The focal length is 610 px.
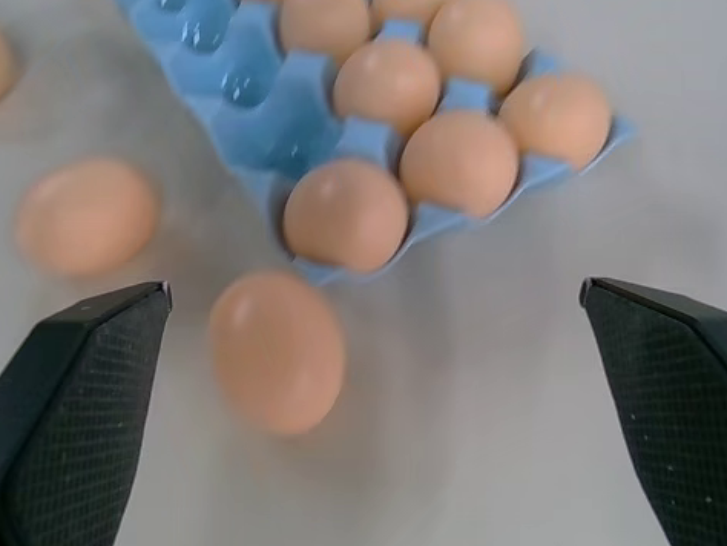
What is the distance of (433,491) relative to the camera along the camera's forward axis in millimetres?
169

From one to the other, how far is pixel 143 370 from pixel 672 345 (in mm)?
74

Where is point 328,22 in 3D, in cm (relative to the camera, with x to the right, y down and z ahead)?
(-1.4, -9.9, 23.7)

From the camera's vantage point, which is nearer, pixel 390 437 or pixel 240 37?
pixel 390 437

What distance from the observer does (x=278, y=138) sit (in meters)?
0.233

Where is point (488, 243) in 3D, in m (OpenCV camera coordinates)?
(0.046, -0.011, 0.223)

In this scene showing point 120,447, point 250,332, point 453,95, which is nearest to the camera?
point 120,447

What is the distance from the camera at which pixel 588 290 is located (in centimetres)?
10.6

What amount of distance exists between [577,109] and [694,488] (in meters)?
0.157

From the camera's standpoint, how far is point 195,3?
0.274m

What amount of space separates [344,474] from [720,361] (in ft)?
0.412

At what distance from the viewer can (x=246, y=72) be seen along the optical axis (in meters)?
0.254

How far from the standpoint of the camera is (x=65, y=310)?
0.080 m

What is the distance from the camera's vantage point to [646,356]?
0.085 m

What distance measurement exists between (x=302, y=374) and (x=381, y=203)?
56 mm

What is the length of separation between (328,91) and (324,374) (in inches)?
4.68

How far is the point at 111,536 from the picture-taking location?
0.075 metres

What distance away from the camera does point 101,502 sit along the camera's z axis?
72mm

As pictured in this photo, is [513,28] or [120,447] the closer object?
[120,447]

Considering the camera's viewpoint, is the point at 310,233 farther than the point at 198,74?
No

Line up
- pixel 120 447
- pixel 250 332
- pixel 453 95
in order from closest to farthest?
pixel 120 447 → pixel 250 332 → pixel 453 95

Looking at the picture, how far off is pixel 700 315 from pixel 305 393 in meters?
0.104

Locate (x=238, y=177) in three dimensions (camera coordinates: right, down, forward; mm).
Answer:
(-42, -32, 201)
